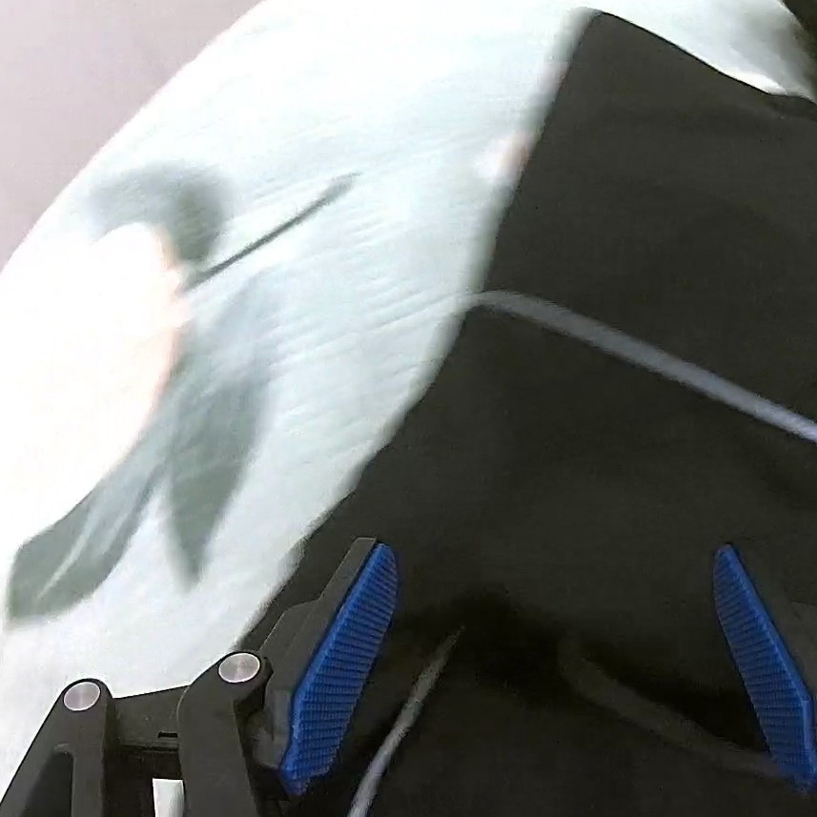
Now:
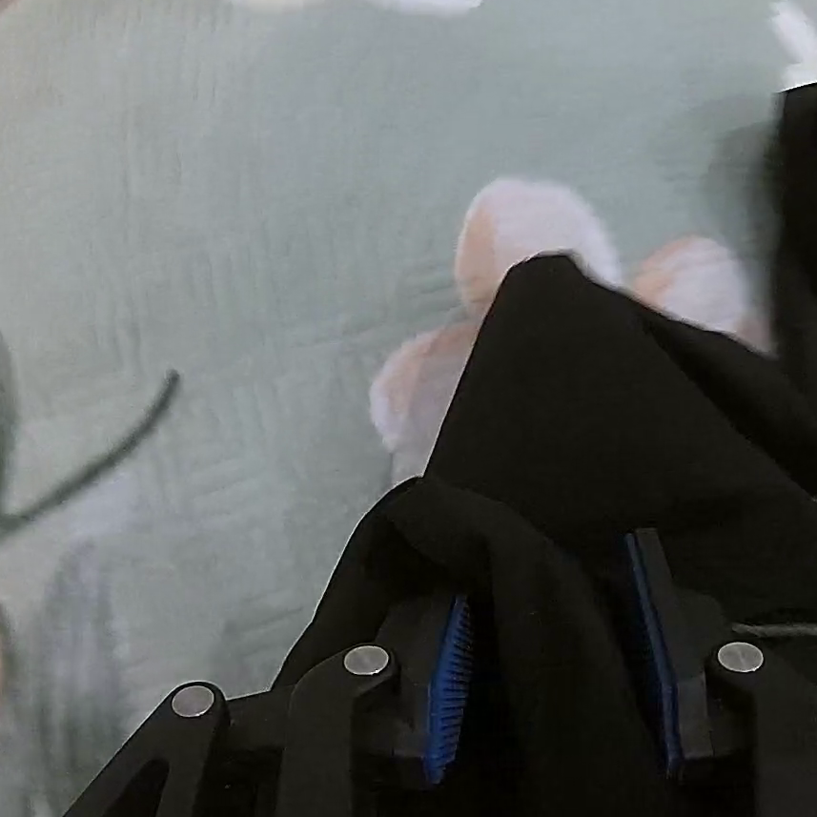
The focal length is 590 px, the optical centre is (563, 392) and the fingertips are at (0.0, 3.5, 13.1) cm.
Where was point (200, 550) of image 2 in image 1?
[346, 262]
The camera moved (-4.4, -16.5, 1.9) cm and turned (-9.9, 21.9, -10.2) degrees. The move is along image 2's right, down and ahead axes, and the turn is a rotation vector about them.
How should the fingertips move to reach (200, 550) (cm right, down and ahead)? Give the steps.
Match in image 1: (346, 262)
Lens distortion: too large to triangulate
Estimated depth: about 15.6 cm
Right of the camera: about -11.4 cm
Down from the camera: about 5.0 cm
Offset = (right, down, depth) - fingertips = (-11.4, 5.0, 15.6) - (0.0, 3.5, 13.1) = (-11.4, 1.5, 2.5) cm
Is that point where the fingertips would close? no
